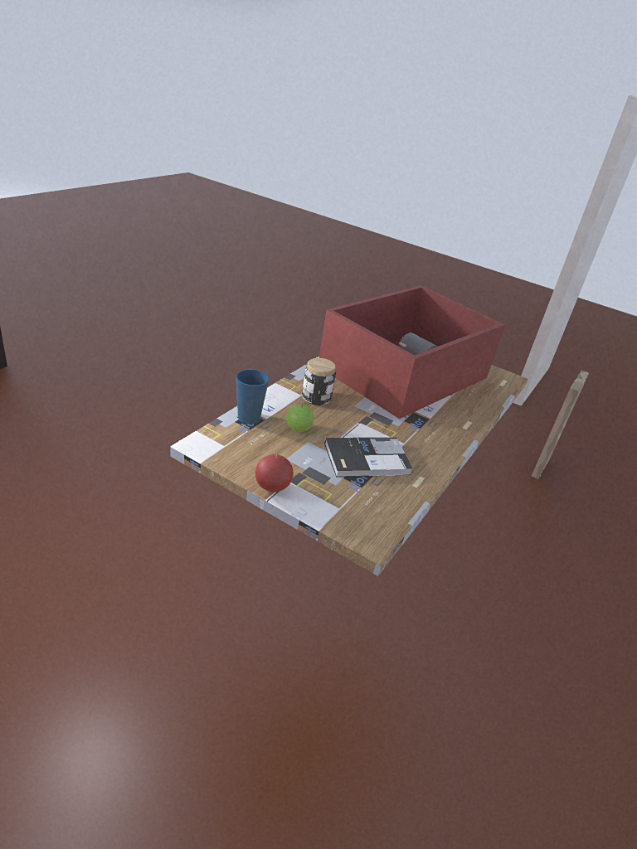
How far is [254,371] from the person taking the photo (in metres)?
1.344

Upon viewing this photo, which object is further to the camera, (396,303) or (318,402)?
(396,303)

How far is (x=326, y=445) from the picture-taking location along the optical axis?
132.4cm

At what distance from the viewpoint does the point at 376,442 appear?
133.6 cm

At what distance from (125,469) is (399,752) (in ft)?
4.937

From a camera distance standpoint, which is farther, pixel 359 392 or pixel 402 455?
pixel 359 392

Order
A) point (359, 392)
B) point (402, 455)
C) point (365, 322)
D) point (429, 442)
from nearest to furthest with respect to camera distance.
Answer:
point (402, 455), point (429, 442), point (359, 392), point (365, 322)

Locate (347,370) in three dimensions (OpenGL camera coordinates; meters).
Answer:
(0.077, 0.142, -1.543)

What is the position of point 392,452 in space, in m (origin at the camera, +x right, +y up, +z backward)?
(0.165, -0.062, -1.313)

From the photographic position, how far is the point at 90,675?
171.3 cm

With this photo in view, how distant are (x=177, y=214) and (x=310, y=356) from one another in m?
2.778

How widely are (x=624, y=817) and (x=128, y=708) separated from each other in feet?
4.550

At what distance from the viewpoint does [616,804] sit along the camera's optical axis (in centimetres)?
161.8

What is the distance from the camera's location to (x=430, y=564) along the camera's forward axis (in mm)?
2263

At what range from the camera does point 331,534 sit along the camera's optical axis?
3.610ft

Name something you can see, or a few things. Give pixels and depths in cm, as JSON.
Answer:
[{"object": "jar", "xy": [318, 381], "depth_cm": 141.8}]

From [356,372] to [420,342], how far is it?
19.4cm

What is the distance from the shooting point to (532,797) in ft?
5.260
